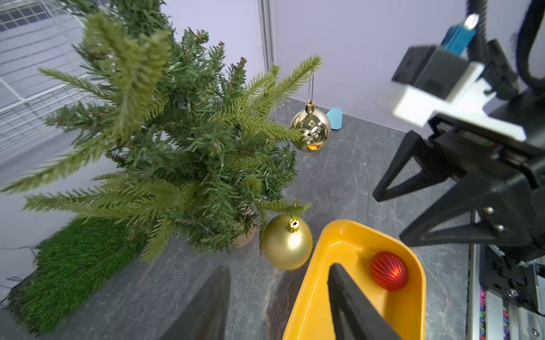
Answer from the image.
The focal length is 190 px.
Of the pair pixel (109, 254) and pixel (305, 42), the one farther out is pixel (305, 42).
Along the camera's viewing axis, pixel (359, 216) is 43.6 cm out.
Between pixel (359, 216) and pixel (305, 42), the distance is 56.6 cm.
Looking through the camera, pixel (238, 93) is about 22.9 cm away.
